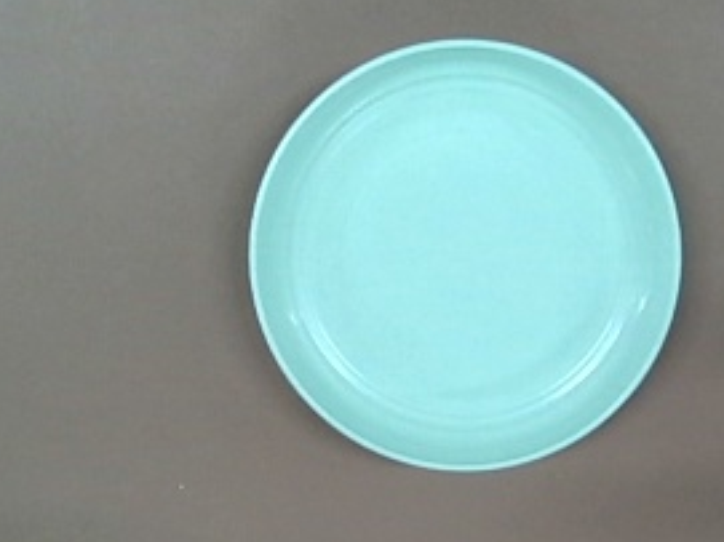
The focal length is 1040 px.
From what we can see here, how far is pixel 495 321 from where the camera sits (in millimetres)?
501

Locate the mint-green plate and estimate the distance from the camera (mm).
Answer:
[466,254], 497 mm

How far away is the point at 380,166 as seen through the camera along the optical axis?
0.494m

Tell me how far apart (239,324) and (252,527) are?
107mm

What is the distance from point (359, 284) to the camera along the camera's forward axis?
50.3 centimetres

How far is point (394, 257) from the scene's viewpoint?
19.68 inches

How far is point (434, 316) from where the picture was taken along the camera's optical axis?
50.3 centimetres

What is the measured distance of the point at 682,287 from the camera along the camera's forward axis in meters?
0.494

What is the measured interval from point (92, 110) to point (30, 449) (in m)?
0.172

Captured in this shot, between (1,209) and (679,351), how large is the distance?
33.3 cm

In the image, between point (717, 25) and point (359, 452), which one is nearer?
point (717, 25)

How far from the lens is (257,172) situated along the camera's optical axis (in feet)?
1.656

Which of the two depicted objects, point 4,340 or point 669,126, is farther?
point 4,340

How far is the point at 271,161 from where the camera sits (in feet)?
1.566

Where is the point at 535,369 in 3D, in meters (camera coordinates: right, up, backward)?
(0.085, -0.049, -0.502)

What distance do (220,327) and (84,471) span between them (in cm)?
10.5

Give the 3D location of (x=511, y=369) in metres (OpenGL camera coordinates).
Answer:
(0.074, -0.049, -0.503)
